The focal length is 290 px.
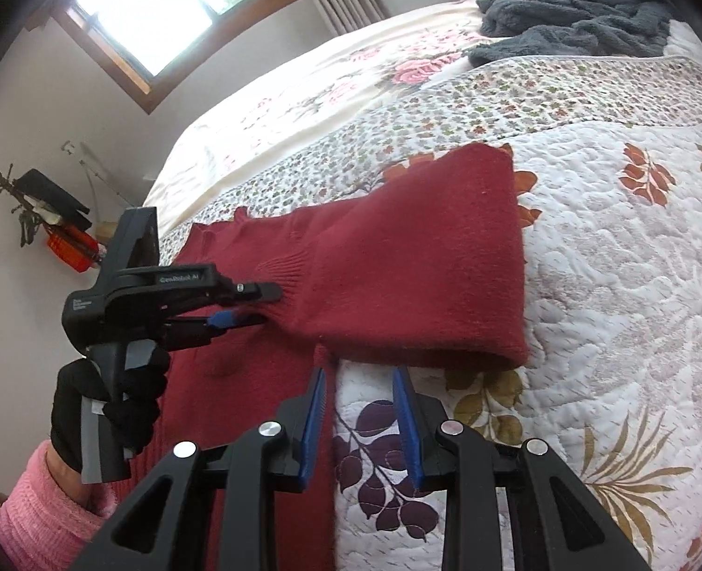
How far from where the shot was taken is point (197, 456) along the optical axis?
0.061m

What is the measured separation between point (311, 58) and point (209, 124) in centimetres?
50.3

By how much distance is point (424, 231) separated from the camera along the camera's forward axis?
0.171 m

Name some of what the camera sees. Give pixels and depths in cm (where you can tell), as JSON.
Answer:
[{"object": "floral quilt", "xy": [615, 262]}, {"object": "folded sleeve", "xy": [405, 272], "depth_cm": 17.1}]

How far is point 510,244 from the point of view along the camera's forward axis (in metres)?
0.136

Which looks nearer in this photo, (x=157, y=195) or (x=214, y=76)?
(x=157, y=195)

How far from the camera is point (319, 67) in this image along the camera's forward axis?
27.86 inches

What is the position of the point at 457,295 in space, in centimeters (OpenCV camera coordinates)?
(5.5, 0.5, 14.1)

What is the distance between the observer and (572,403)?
4.51 inches

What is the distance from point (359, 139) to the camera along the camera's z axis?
34.7 cm

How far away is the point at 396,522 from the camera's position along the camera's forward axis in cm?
12.6

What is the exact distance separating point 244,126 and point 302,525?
931 millimetres

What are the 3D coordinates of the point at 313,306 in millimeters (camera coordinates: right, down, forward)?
(-27, 15, 208)

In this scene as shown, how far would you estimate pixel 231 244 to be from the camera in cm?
38.3

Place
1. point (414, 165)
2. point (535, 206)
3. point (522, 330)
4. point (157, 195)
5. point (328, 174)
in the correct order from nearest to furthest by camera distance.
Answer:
point (522, 330) < point (535, 206) < point (414, 165) < point (328, 174) < point (157, 195)

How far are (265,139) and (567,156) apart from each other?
0.596 meters

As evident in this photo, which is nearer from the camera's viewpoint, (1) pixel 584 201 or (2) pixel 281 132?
(1) pixel 584 201

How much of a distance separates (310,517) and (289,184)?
1.335ft
